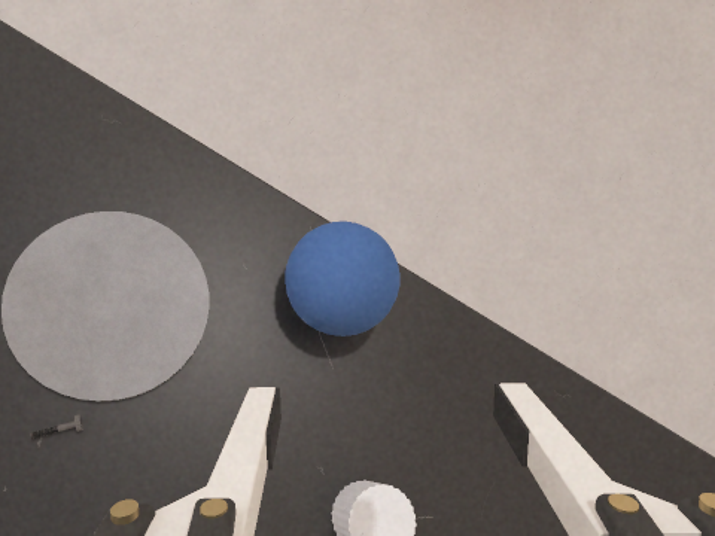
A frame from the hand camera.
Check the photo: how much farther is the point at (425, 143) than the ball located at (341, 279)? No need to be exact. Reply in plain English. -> From the viewpoint, the point at (425, 143) is farther than the ball located at (341, 279) by approximately 1.04 metres.
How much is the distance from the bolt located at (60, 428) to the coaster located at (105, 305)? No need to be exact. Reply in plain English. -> The direct distance between the bolt located at (60, 428) and the coaster located at (105, 305) works out to 0.06 metres.
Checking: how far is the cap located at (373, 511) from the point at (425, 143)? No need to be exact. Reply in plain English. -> The actual distance between the cap located at (373, 511) and the point at (425, 143) is close to 1.12 metres.
